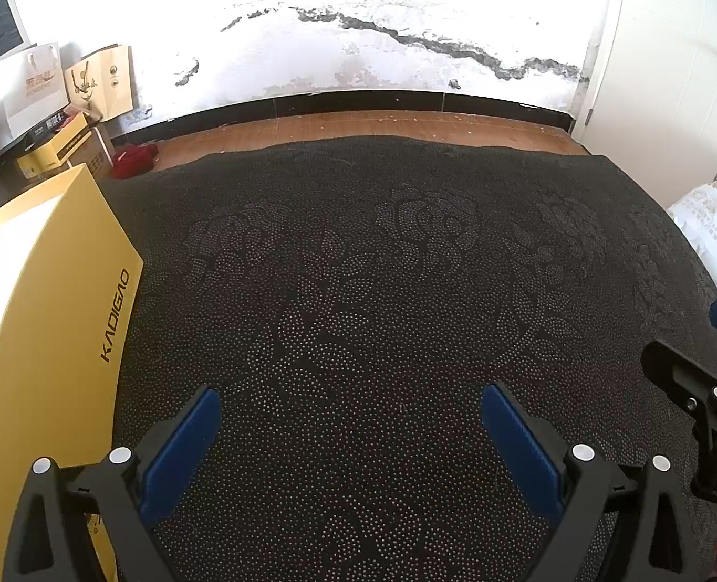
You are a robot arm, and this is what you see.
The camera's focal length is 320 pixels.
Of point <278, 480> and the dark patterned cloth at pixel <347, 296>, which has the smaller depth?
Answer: point <278, 480>
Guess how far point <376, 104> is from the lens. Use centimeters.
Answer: 132.2
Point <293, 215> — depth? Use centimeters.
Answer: 26.1
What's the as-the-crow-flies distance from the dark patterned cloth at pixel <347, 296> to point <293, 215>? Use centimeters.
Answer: 9.3
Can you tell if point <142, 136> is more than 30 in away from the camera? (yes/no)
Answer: Yes
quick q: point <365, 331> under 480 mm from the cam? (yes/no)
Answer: Yes
